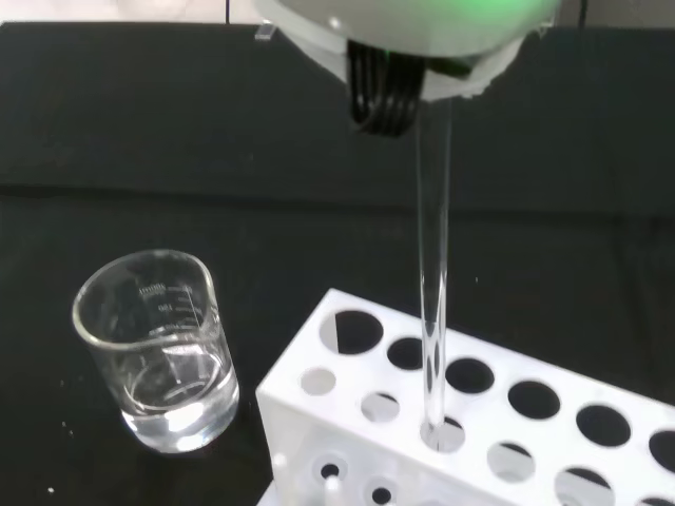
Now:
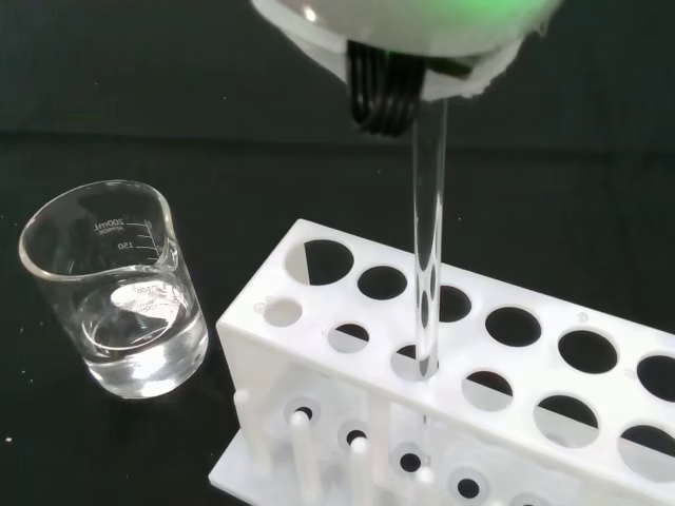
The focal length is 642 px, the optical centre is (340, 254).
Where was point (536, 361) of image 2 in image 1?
[556, 433]
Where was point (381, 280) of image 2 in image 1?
[408, 350]
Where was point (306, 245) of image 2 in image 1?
[337, 314]
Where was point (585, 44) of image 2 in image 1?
[595, 108]
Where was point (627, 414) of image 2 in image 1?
[640, 488]
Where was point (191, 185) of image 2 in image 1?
[221, 241]
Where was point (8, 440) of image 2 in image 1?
[50, 490]
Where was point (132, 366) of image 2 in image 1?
[170, 422]
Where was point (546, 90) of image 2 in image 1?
[558, 153]
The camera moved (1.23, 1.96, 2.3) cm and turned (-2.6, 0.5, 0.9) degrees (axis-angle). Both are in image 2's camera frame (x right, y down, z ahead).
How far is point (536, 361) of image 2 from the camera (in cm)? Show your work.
Same point in image 1: (556, 433)
Lens distortion: small
Corrected for the turn = (556, 433) rotated by (2.6, -0.5, -0.9) degrees = (550, 398)
Parallax in y = 398 - 361 = 37 px
Pixels from centre = 398 - 254 = 144 px
Depth = (focal length · move down - pixels from centre · move ahead) / parallax = (642 · 1.96 - 144 · 2.3) / 37 = (1258.32 - 331.2) / 37 = 927.12 / 37 = 25.1 cm
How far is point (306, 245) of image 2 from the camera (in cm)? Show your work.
Same point in image 1: (337, 314)
Lens distortion: small
Corrected for the turn = (337, 314) rotated by (2.6, -0.5, -0.9) degrees = (332, 285)
Parallax in y = 285 - 245 = 40 px
Pixels from centre = 285 - 254 = 31 px
Depth = (focal length · move down - pixels from centre · move ahead) / parallax = (642 · 1.96 - 31 · 2.3) / 40 = (1258.32 - 71.3) / 40 = 1187.02 / 40 = 29.7 cm
